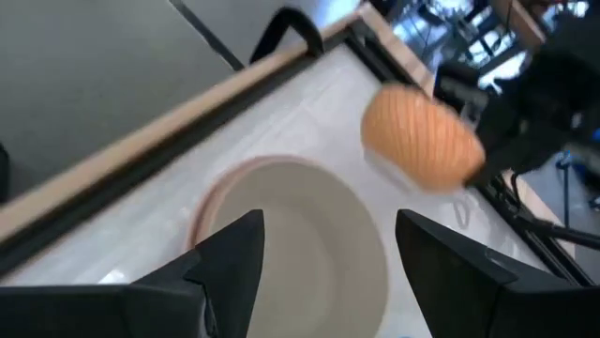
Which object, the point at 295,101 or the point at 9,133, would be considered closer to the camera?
the point at 295,101

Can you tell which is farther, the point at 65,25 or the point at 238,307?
the point at 65,25

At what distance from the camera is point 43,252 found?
0.22m

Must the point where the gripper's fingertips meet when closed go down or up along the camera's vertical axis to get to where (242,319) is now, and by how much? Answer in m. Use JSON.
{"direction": "down", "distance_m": 0.021}

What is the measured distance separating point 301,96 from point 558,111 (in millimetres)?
289

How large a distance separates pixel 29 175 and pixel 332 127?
0.88 meters

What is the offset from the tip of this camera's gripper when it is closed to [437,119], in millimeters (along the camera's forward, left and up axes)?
(117, -91, 58)

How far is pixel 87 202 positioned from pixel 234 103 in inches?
7.29

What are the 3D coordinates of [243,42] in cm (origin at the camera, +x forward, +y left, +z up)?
(137.5, 27.0, 58.6)

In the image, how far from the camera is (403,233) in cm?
10.0

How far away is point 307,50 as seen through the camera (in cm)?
47.1

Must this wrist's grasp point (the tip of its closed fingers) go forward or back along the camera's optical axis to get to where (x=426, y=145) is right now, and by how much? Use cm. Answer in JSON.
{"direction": "forward", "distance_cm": 11.8}

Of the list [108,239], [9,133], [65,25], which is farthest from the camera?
[65,25]

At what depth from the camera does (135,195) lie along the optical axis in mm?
271

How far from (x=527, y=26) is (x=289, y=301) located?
1.34 metres

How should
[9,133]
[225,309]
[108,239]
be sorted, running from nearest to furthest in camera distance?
[225,309] → [108,239] → [9,133]

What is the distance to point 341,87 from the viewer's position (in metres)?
0.49

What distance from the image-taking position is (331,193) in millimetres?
286

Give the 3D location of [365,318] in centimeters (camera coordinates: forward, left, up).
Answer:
(25.2, -5.2, -12.2)

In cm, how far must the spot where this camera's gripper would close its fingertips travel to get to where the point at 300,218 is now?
18.5

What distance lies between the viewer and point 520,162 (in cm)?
24.6

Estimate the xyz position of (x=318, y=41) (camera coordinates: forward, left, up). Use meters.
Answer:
(0.463, -0.024, 0.199)

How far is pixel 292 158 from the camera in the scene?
0.27 meters

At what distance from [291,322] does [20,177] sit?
929 millimetres

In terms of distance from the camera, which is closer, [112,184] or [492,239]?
[112,184]

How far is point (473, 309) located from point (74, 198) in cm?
27.1

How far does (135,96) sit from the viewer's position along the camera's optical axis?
104.1 cm
